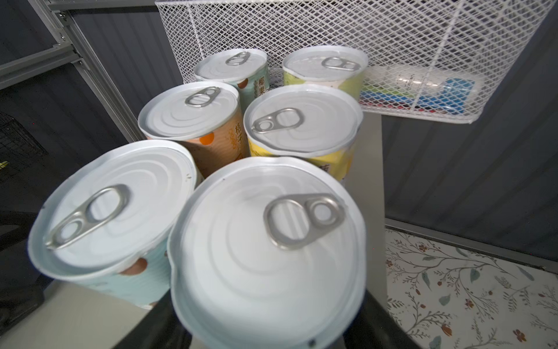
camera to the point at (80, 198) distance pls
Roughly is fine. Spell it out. ten centimetres
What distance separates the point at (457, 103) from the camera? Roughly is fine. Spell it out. twenty centimetres
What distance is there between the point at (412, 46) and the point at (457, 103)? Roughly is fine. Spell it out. eight centimetres
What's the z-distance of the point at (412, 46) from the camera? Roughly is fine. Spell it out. eighteen centimetres
